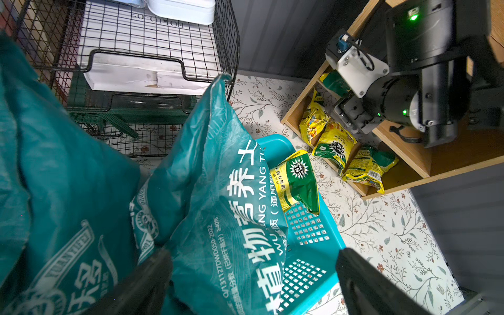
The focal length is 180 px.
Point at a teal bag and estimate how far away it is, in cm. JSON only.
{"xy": [203, 207], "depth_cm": 16.2}
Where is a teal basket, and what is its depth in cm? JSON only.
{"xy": [315, 243], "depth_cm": 34.9}
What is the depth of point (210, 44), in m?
0.274
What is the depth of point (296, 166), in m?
0.293
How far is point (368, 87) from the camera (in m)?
0.258
